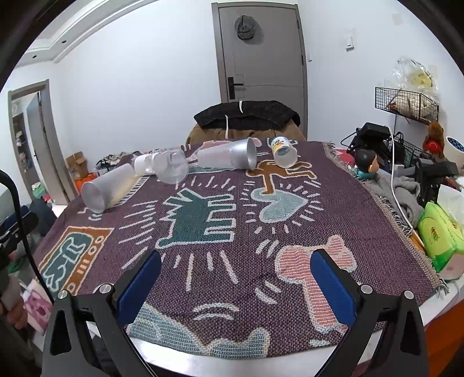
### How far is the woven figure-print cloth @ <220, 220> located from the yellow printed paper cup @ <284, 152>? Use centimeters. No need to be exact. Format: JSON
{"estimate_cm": 26}

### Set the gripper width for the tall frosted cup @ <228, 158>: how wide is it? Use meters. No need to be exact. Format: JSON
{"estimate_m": 0.07}

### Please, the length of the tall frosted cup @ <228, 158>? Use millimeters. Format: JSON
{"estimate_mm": 164}

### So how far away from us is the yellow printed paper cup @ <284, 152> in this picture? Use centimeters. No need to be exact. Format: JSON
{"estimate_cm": 43}

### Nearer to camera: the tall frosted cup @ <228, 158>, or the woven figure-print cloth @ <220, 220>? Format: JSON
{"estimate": "woven figure-print cloth"}

